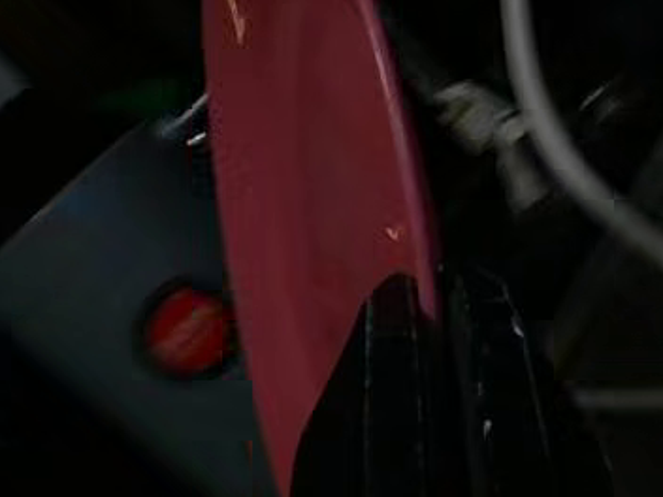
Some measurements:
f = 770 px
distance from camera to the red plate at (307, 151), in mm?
201

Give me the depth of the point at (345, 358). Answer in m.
0.087

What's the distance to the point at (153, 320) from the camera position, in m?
0.360

